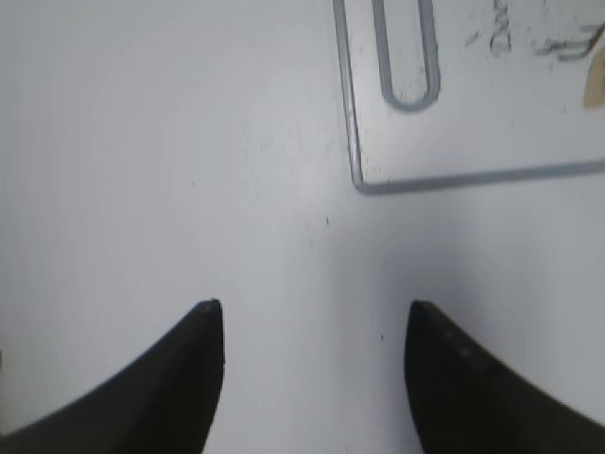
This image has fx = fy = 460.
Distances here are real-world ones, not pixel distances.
As the crow flies, the spot at 417,76 to the spot at 296,197 is 12.2 centimeters.
The picture puts the spot at 43,389 at a depth of 37.9 centimeters.
From the look of it, the spot at 386,346 is 34.2 centimeters from the camera.
Seen from the camera, the spot at 67,87 lies at a depth of 36.7 centimeters.
